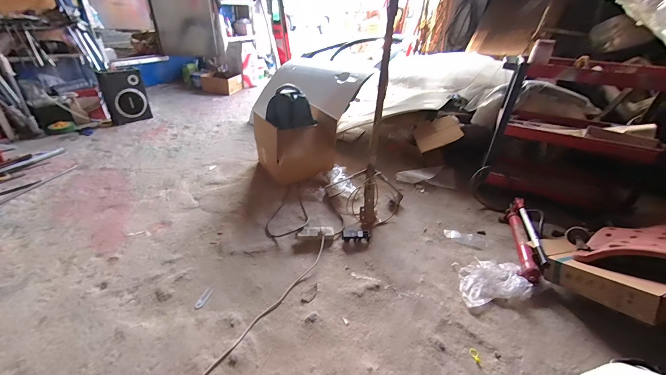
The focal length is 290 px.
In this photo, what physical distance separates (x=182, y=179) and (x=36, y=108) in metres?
1.168

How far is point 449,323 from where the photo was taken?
0.978 metres

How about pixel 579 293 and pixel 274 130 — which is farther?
pixel 274 130

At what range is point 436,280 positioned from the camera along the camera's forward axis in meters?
1.123

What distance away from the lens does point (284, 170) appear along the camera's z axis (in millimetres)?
1570

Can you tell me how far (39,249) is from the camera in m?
1.099

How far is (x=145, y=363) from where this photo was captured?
2.656 feet

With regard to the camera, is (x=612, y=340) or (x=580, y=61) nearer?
(x=612, y=340)

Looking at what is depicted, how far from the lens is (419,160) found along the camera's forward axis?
1.972 metres

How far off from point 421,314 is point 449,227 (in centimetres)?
56.0

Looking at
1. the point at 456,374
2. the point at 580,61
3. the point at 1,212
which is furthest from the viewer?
the point at 580,61

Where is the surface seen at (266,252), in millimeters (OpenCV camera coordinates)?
(-283, 274, 1206)

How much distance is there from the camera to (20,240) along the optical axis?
1.127 m

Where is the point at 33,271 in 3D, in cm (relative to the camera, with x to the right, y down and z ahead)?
(-106.5, 30.0, 101.5)

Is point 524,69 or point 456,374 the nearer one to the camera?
point 456,374

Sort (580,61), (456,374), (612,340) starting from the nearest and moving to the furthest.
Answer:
(456,374) → (612,340) → (580,61)

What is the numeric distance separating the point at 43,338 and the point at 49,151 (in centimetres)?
128.3

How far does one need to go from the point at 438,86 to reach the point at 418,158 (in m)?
0.953

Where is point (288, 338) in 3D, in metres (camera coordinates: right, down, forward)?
(-0.144, 0.484, 0.913)

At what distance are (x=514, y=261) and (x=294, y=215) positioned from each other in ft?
3.255

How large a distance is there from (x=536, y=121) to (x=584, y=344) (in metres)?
1.246

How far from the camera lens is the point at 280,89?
1565 millimetres

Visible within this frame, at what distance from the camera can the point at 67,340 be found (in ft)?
2.757
